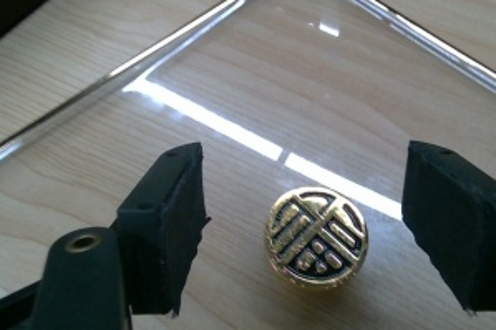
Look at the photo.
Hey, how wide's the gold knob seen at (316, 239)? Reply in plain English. To grasp the gold knob seen at (316, 239), the gripper must open about 1.3 inches.
